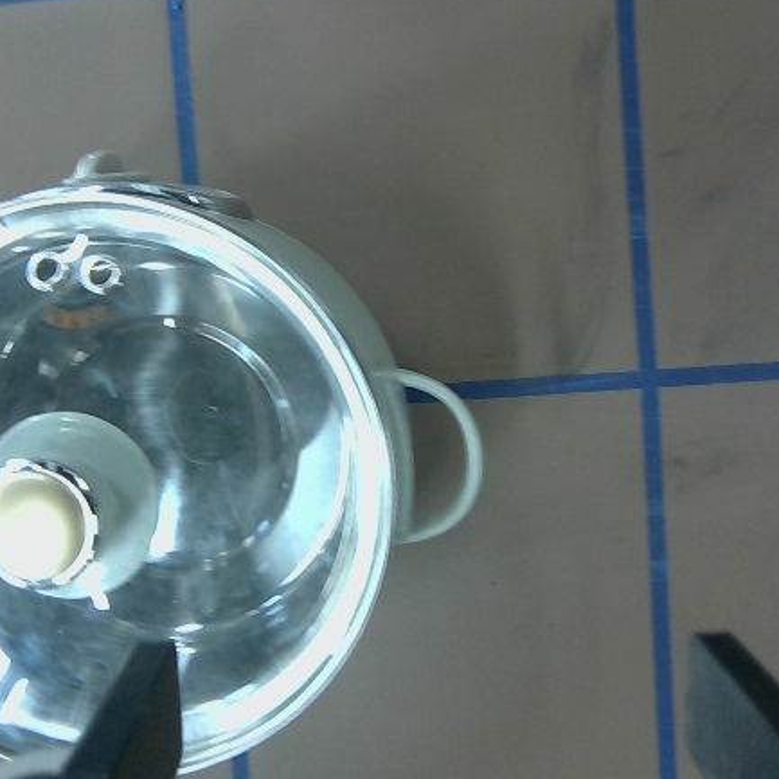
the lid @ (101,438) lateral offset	left 10.9 centimeters
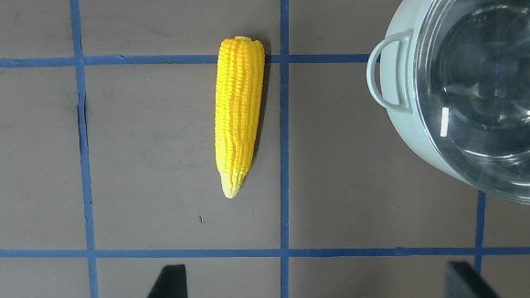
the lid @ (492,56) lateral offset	right 21.3 centimeters
